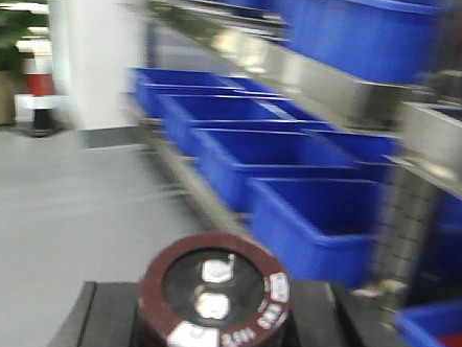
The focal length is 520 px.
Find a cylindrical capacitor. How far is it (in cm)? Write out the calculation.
Position in the image: (214, 294)
Edges: (140, 339), (281, 339)
Span in the image = 281 − 140 = 141 px
Physical span ≈ 2.6 cm
Distance = focal length × physical span ÷ span in the image = 520 × 2.6 ÷ 141 = 9.6 cm
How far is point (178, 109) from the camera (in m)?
1.918
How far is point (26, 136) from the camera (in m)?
2.999
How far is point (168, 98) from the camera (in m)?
2.023
